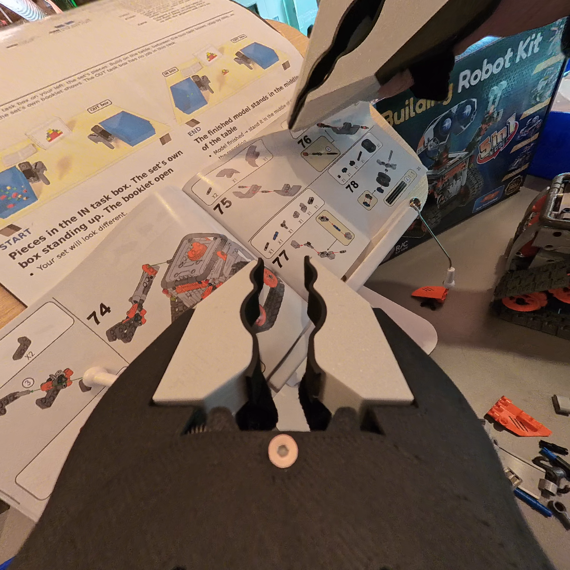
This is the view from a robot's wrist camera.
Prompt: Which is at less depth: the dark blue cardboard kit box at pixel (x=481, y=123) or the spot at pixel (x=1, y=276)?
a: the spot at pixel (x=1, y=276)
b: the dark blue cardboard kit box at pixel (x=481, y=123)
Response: a: the spot at pixel (x=1, y=276)

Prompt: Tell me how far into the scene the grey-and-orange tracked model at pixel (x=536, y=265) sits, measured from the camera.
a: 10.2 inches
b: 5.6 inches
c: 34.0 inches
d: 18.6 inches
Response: a: 10.2 inches

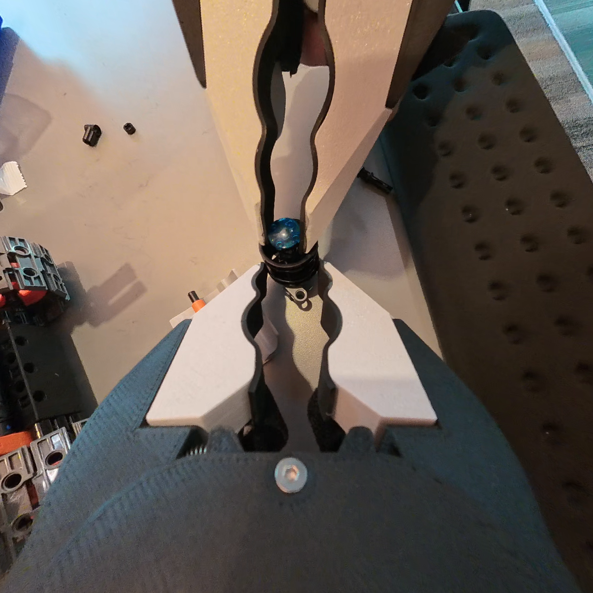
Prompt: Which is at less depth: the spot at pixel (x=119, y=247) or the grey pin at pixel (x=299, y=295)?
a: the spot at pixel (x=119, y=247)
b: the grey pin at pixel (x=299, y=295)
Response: b: the grey pin at pixel (x=299, y=295)

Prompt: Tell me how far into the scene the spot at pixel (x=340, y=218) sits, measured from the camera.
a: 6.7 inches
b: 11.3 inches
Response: a: 6.7 inches

